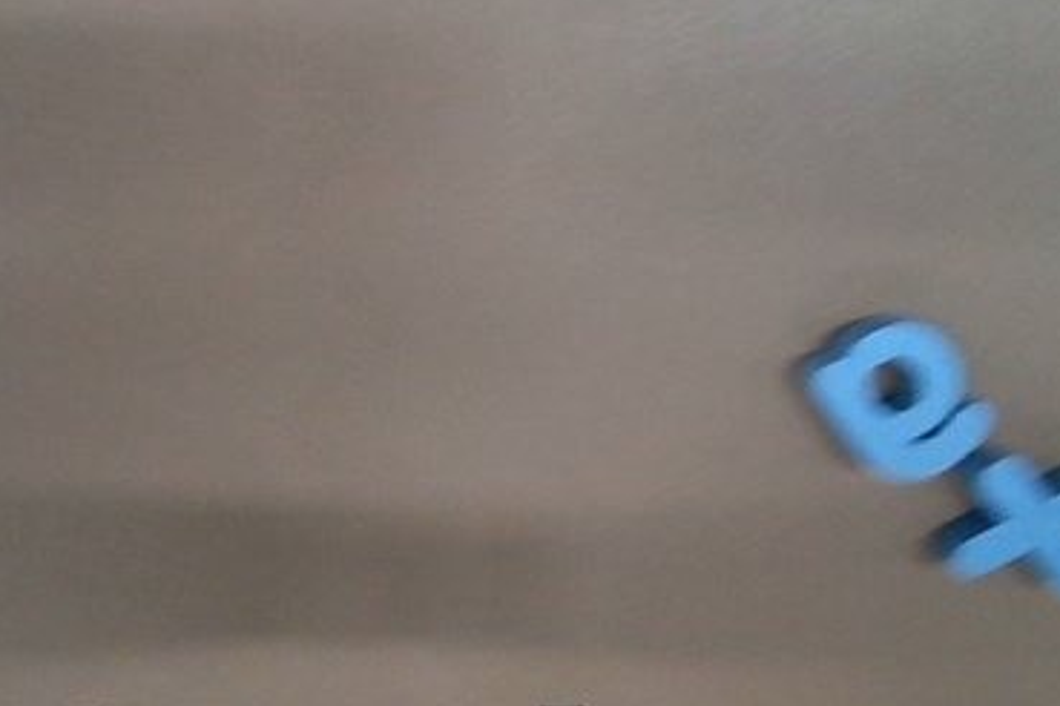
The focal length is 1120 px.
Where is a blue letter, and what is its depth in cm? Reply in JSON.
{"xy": [912, 429], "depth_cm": 21.4}
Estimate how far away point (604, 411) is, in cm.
21.7
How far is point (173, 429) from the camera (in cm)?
21.5
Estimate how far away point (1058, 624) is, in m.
0.23
